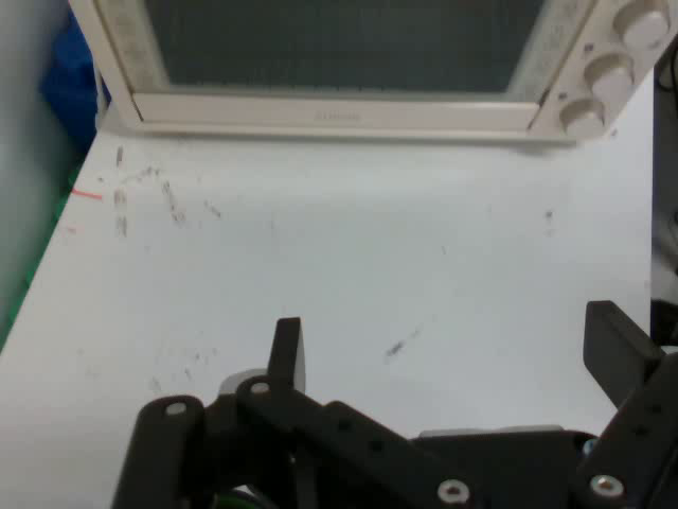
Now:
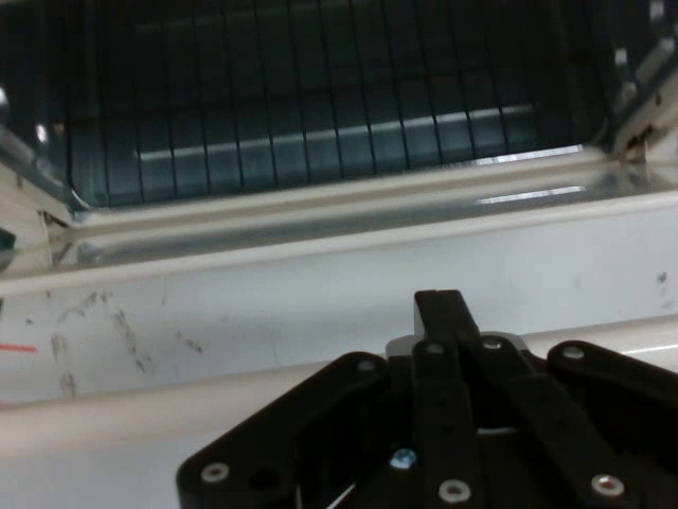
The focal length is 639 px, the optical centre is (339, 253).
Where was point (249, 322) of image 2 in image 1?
[257, 202]
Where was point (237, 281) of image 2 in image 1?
[253, 176]
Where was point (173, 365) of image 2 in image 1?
[198, 221]
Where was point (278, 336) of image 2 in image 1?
[275, 213]
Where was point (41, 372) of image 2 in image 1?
[104, 212]
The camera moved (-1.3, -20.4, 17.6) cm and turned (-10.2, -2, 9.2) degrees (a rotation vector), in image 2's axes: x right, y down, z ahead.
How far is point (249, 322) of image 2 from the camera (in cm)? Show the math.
Same point in image 1: (257, 202)
Lens distortion: small
Without the rotation = (257, 202) rotated by (10.2, 2, -9.2) degrees = (261, 98)
Parallax in y = 98 − 322 = -224 px
Pixels from centre = 98 − 253 = -155 px
Depth = (focal length × move down − pixels from centre × move ahead) ÷ parallax = (639 × (-20.4) − (-155) × 17.6) ÷ (-224) = (-13035.6 − (-2728)) ÷ (-224) = -10307.6 ÷ (-224) = 46.0 cm
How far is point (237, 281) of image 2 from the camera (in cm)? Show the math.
Same point in image 1: (253, 176)
Lens distortion: small
Without the rotation = (253, 176) rotated by (10.2, 2, -9.2) degrees = (252, 72)
Parallax in y = 72 − 281 = -209 px
Pixels from centre = 72 − 253 = -181 px
Depth = (focal length × move down − pixels from centre × move ahead) ÷ parallax = (639 × (-20.4) − (-181) × 17.6) ÷ (-209) = (-13035.6 − (-3185.6)) ÷ (-209) = -9850 ÷ (-209) = 47.1 cm
